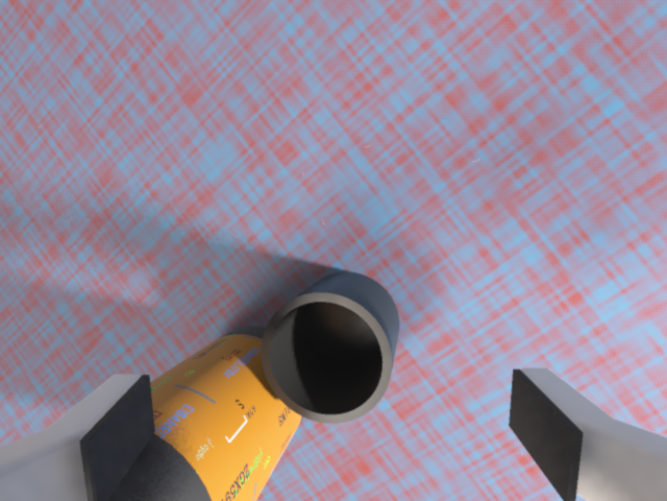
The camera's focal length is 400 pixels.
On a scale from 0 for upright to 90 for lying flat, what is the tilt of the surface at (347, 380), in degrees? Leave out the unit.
0
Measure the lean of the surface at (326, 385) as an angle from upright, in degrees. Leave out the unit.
0
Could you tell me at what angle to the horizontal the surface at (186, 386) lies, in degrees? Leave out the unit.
90
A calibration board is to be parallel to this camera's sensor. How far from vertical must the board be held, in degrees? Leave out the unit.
76
